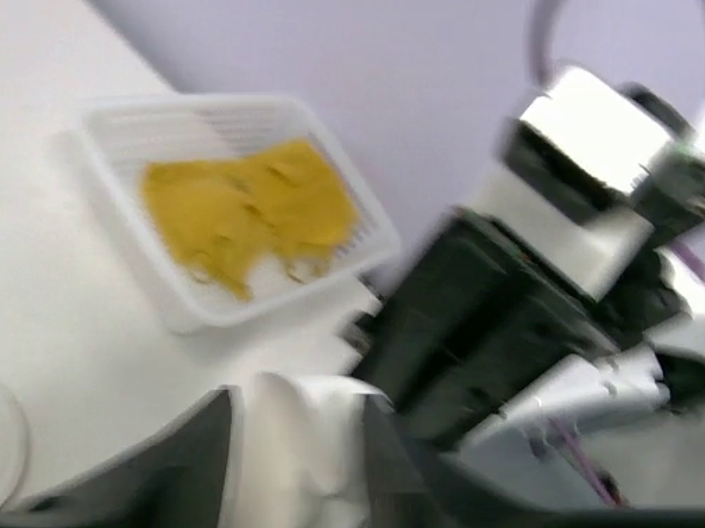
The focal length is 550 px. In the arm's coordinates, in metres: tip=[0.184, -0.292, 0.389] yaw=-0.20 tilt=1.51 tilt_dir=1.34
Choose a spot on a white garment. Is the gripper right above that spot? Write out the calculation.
White garment: pixel (296, 504)
Where the gripper would land: (274, 419)
Gap right in the picture ~ 0.011 m
Gap up in the picture ~ -0.022 m
Picture right, in the arm's axes = (cos(yaw), sin(yaw)) = (cos(-0.20), sin(-0.20)) = (0.980, -0.199)
Picture up, in the arm's axes = (-sin(yaw), cos(yaw)) = (0.199, 0.980)
Move = gap right * picture right + gap up * picture up = 0.011 * (0.980, -0.199) + (-0.022) * (0.199, 0.980) = (0.006, -0.024) m
Goal = tip + move = (0.184, -0.292) + (0.006, -0.024) = (0.190, -0.316) m
Distance to move = sqrt(0.006**2 + (-0.024)**2) = 0.025 m
Lined up (within 0.02 m)? 0.025 >= 0.02, so no
